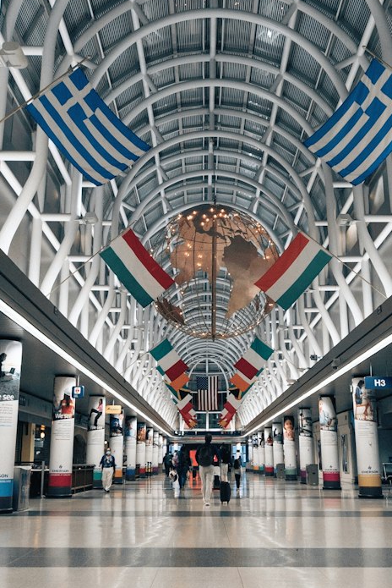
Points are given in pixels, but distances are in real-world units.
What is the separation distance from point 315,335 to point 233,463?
9364mm

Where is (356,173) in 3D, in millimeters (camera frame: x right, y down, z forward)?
(3413, -2561, 15226)

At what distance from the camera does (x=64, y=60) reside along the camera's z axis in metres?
21.5

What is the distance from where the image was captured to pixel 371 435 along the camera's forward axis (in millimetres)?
34165

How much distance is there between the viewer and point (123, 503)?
2966 cm

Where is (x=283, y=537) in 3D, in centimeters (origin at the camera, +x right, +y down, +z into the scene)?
(190, 515, 1621)

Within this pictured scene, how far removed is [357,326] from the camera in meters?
27.8

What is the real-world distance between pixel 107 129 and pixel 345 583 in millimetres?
10397

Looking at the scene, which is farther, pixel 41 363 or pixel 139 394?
pixel 139 394

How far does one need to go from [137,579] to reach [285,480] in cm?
5622

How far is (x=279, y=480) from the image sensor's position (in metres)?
66.7

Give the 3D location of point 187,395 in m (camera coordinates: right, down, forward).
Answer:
(-0.84, 10.52, 79.16)

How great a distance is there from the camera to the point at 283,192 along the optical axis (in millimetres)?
47534

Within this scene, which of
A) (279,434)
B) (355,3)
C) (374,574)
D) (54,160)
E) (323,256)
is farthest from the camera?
(279,434)

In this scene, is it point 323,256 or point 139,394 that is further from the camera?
point 139,394

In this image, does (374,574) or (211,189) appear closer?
(374,574)

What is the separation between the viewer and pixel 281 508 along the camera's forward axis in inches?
1030

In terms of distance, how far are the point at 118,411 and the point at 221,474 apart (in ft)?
67.6

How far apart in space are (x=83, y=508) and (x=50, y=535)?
10.9m

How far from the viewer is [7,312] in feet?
67.6

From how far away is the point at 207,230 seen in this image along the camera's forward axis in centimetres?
3371

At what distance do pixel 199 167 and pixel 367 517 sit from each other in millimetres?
31132

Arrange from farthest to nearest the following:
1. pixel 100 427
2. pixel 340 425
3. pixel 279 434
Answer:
pixel 279 434 → pixel 340 425 → pixel 100 427
